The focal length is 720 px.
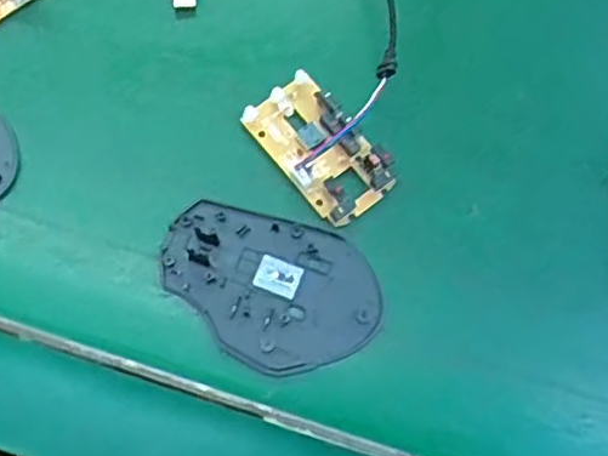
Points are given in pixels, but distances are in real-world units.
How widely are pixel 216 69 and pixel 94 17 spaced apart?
0.251ft

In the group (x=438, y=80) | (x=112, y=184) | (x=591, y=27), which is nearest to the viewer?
(x=112, y=184)

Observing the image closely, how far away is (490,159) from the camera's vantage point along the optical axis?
0.474m

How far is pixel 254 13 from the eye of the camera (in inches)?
16.19

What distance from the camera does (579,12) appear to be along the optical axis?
17.34 inches

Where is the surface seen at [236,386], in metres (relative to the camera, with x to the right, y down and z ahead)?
(-0.033, 0.076, 0.345)

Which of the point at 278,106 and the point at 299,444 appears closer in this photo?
the point at 299,444

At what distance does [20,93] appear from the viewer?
38.5 cm

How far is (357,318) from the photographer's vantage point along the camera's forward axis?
1.165ft

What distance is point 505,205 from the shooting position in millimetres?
469

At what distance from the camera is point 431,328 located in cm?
56.1

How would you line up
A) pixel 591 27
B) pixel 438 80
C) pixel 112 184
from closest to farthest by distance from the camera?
1. pixel 112 184
2. pixel 591 27
3. pixel 438 80

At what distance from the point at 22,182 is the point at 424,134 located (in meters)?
0.285

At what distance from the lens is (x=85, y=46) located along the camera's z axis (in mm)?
395

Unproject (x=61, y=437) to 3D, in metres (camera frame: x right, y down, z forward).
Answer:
(-0.115, 0.099, 0.336)

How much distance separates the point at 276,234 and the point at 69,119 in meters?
0.128

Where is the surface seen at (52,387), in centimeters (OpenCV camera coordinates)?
(-12.0, 7.7, 34.1)

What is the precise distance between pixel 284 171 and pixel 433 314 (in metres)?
0.235

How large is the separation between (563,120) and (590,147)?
0.100 feet

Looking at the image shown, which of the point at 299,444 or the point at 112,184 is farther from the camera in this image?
the point at 112,184

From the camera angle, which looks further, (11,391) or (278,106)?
(278,106)

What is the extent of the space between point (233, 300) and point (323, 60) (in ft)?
0.460

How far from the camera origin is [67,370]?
1.129ft
